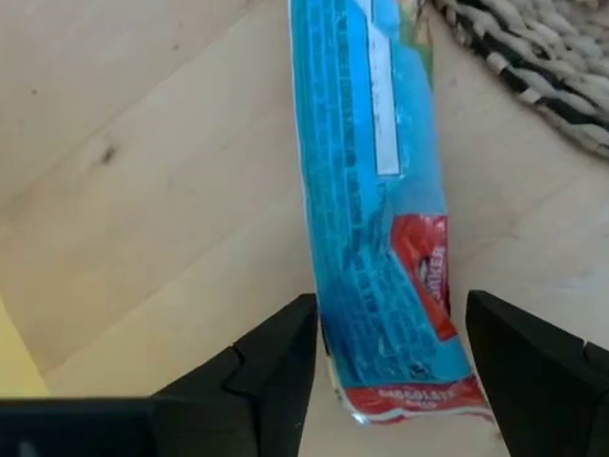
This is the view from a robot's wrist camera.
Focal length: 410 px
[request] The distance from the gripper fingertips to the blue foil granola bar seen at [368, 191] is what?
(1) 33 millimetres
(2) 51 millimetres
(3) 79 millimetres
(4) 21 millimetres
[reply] 1
